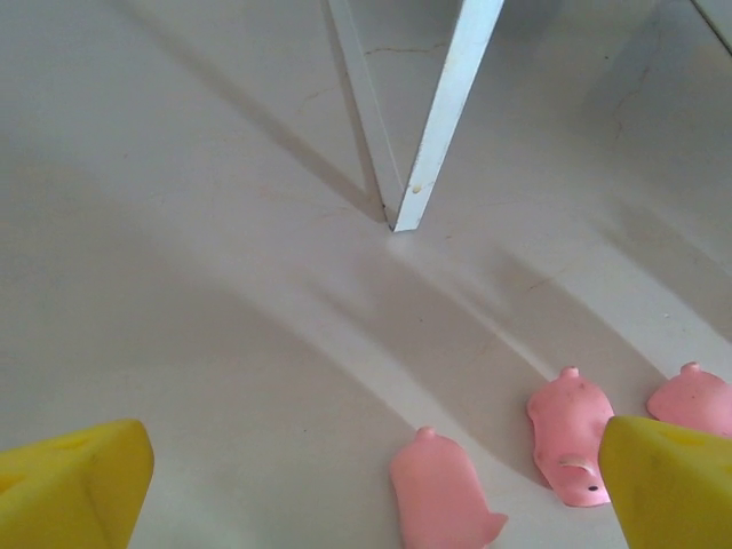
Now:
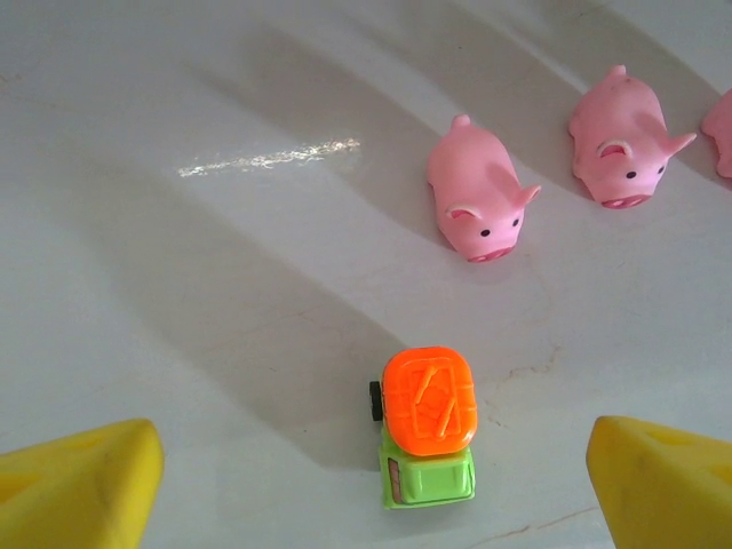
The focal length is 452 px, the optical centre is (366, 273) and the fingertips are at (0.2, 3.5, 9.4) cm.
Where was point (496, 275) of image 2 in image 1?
out of view
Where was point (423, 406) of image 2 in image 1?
out of view
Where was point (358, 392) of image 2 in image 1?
out of view
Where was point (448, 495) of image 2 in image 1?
out of view
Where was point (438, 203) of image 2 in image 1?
[404, 525]
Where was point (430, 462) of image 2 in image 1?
out of view
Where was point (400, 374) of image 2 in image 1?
out of view
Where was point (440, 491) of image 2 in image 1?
out of view
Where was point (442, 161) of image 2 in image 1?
[408, 480]
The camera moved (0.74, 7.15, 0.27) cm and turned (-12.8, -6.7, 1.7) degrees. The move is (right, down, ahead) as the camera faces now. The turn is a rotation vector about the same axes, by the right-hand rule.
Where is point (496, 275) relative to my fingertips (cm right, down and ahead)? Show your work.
Match in image 1: out of view, so can't triangulate
Depth: about 16.8 cm
Right of the camera = (x - centre x) * depth / focal length = (496 - 366) * 16.8 / 452 = 4.8 cm
Down from the camera = (y - centre y) * depth / focal length = (275 - 273) * 16.8 / 452 = 0.1 cm
From the fingertips = (right, down, depth) - fingertips = (4.8, 0.1, 16.8) - (0.2, 3.5, 9.4) = (4.6, -3.4, 7.4) cm
Would closing now pinch that exact spot? no
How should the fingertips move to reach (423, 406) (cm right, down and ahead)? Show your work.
Match in image 1: out of view, so can't triangulate
Depth: about 12.1 cm
Right of the camera = (x - centre x) * depth / focal length = (423 - 366) * 12.1 / 452 = 1.5 cm
Down from the camera = (y - centre y) * depth / focal length = (406 - 273) * 12.1 / 452 = 3.6 cm
From the fingertips = (right, down, depth) - fingertips = (1.5, 3.6, 12.1) - (0.2, 3.5, 9.4) = (1.3, 0.1, 2.7) cm
Would closing now pinch that exact spot? no
